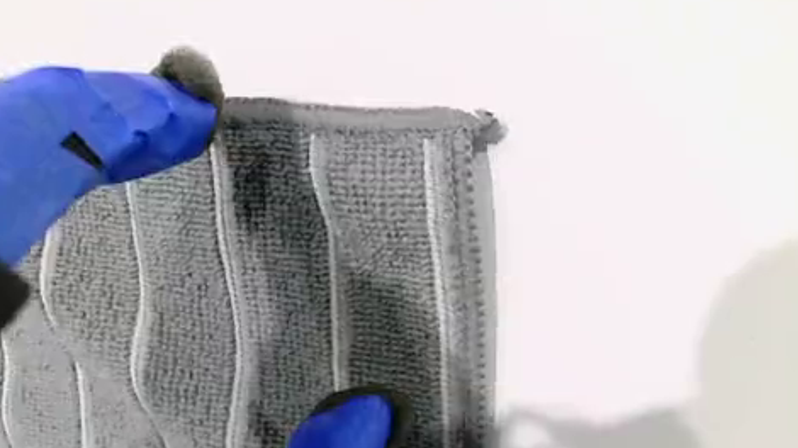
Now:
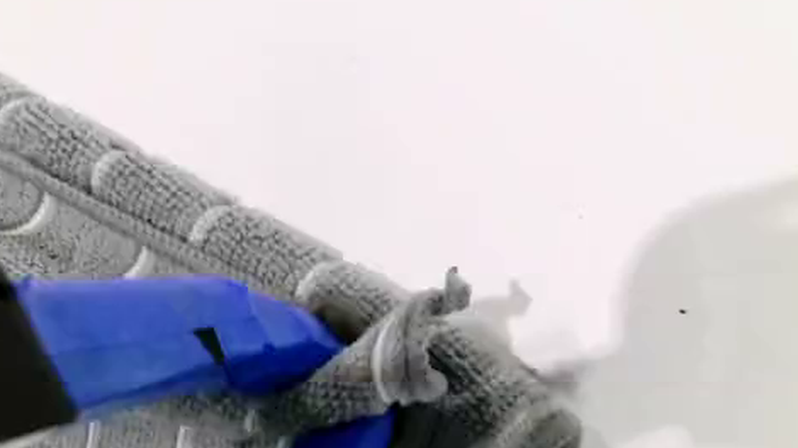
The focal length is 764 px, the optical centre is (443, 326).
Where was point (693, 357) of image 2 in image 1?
out of view
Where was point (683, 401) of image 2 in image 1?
out of view
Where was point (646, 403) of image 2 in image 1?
out of view
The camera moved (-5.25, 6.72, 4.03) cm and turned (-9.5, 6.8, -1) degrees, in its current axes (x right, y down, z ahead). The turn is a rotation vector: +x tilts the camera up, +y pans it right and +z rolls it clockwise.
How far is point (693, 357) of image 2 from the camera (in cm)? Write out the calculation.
In image 1: out of view, so can't triangulate
Estimated depth: about 15.1 cm
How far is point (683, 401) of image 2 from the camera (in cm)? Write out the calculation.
In image 1: out of view, so can't triangulate
Estimated depth: about 15.6 cm
